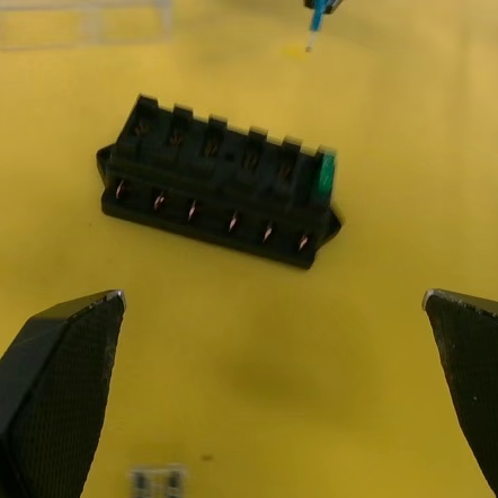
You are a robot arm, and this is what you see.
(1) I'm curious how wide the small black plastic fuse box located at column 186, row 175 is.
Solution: approximately 4.7 centimeters
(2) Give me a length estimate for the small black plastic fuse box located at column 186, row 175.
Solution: approximately 10.6 centimeters
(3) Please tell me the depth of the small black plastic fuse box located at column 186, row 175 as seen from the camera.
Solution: approximately 17.0 centimeters
